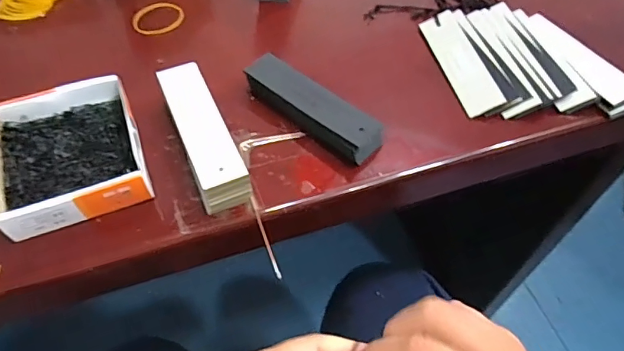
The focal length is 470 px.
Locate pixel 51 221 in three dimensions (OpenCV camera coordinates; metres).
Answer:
(-0.178, 0.031, 0.322)

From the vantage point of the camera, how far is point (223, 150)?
13.44 inches

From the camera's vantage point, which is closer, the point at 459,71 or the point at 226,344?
the point at 459,71

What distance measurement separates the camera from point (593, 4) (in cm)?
58.5

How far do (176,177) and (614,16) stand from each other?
537mm

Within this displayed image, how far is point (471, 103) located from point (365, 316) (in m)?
0.29

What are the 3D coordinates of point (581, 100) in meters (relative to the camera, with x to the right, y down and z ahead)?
(0.230, -0.064, 0.404)

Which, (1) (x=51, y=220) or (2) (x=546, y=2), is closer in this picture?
(1) (x=51, y=220)

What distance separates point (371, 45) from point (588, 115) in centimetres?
21.3

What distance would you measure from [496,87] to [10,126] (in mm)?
396

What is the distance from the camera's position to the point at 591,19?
59.2cm

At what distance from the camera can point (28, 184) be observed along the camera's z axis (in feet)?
1.11

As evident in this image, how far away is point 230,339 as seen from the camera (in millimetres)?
1037

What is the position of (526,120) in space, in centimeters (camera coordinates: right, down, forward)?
(18.4, -4.7, 40.6)

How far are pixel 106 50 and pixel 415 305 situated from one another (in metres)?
0.47

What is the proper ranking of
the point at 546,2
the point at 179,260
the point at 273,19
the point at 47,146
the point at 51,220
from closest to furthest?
the point at 51,220, the point at 47,146, the point at 273,19, the point at 546,2, the point at 179,260

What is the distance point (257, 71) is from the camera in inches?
15.96

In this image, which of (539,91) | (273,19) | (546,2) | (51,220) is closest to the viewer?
(51,220)

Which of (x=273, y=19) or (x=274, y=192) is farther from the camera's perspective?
(x=273, y=19)

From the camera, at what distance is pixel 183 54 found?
54.5cm

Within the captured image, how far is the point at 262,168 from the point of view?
37.1cm

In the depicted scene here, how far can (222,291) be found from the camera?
1.04 metres

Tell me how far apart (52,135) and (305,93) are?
20.0cm
